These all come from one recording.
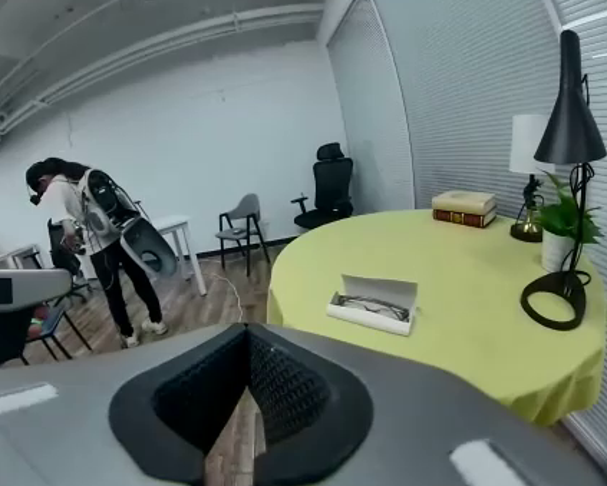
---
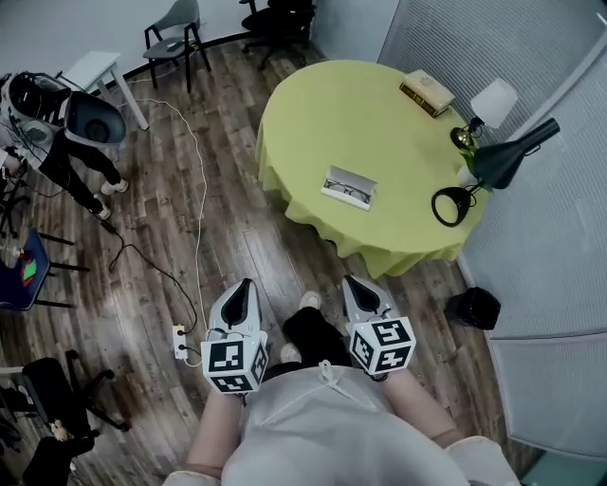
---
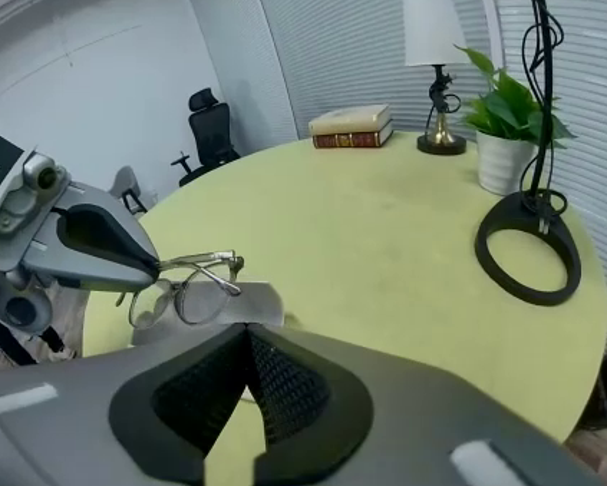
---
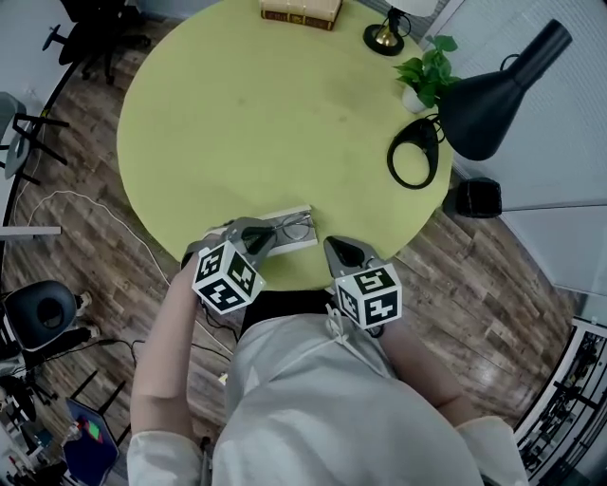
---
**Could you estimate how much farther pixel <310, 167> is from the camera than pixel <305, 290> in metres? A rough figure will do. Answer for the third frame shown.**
That's about 0.3 meters.

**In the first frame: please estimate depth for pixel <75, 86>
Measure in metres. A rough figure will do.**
Around 1.4 meters.

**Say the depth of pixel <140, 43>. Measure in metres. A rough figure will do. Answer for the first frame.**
1.3 meters from the camera.

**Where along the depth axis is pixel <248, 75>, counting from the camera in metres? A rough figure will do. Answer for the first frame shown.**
About 2.2 meters.

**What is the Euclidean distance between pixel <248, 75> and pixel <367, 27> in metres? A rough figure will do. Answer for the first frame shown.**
It comes to 1.6 meters.

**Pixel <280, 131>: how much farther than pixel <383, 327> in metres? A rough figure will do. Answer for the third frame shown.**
Roughly 1.3 meters.

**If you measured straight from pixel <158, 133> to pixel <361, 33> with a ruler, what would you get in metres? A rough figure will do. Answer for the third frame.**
Straight line: 2.1 meters.

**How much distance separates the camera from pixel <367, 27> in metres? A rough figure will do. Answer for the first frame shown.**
Roughly 1.3 meters.

